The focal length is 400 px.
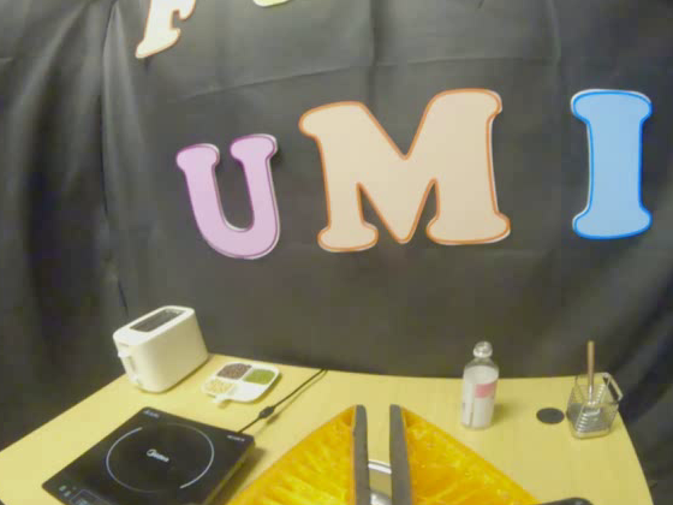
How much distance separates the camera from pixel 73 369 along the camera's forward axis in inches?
36.03

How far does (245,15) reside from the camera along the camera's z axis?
719mm

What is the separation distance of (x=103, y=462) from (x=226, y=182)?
0.716 m

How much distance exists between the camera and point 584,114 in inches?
22.30

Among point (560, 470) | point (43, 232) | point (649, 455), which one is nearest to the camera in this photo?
point (560, 470)

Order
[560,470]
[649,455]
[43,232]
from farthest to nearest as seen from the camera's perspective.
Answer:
[43,232]
[649,455]
[560,470]

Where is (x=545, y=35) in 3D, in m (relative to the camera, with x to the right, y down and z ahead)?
(0.391, -0.479, 0.549)

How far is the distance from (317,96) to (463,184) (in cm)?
35.4

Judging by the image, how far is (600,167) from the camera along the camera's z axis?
0.582m

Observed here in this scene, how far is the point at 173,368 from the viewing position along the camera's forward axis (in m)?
0.864

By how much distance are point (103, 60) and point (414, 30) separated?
2.864 feet

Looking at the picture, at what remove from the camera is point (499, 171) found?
654mm

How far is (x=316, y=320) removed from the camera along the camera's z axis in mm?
865

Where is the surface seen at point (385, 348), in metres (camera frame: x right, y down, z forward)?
(0.106, 0.242, 0.826)

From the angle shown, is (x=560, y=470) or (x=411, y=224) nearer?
(x=560, y=470)

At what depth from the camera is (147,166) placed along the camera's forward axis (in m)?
0.922

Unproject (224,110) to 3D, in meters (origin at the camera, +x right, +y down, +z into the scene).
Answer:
(-0.263, -0.367, 0.801)

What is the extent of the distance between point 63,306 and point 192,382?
48.2 centimetres

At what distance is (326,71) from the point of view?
27.63 inches

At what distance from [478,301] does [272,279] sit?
459mm

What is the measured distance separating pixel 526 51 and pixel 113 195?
1.132 metres

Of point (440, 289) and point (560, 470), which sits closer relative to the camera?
point (560, 470)

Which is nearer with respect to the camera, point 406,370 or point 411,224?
point 411,224
